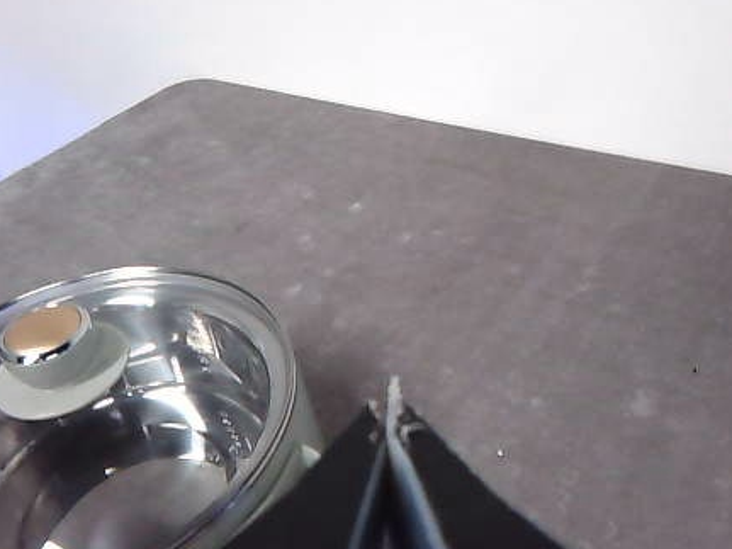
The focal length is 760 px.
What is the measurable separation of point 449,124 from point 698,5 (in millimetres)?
306

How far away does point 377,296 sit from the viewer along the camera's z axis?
2.211 feet

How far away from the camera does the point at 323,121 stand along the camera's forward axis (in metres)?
0.954

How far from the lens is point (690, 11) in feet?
2.283

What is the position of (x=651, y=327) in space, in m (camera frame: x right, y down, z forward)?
(0.227, 0.042, 0.604)

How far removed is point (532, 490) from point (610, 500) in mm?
49

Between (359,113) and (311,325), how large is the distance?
1.291ft

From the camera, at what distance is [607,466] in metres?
0.508

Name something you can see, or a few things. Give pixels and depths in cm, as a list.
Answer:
- table [596,310]: 62.8 cm
- lid [68,441]: 51.6 cm

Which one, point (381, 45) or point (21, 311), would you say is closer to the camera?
point (21, 311)

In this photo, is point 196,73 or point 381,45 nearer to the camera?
point 381,45

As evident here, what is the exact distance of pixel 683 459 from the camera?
504 millimetres

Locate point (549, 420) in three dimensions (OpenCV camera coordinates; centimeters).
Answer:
(13.1, 10.5, 54.5)

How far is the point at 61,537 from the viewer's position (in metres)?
0.511

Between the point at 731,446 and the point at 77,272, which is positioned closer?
the point at 731,446

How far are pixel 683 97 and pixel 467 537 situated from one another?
751 mm

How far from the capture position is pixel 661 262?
2.181 feet

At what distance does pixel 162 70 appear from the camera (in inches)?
44.98
